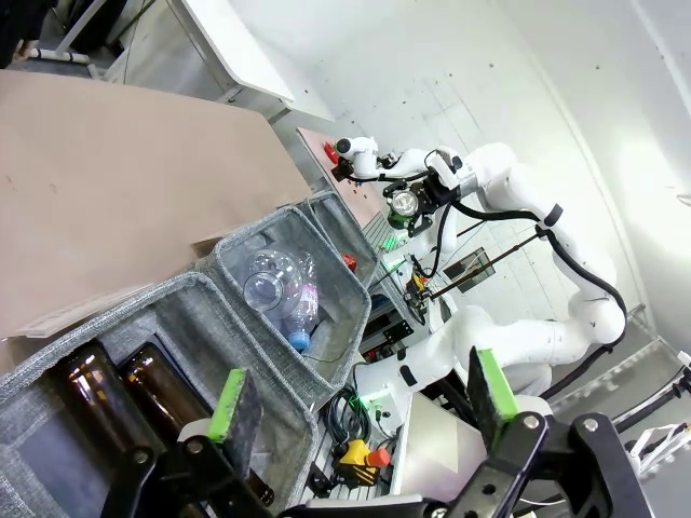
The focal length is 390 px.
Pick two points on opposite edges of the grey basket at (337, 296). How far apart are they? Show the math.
True size ≈ 22.3 cm
Edges: (241, 228), (350, 365)
Size in pixels = √((350 - 241)² + (365 - 228)²) = 175 px
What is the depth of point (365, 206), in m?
2.37
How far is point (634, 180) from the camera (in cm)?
240.8
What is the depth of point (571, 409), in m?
2.87
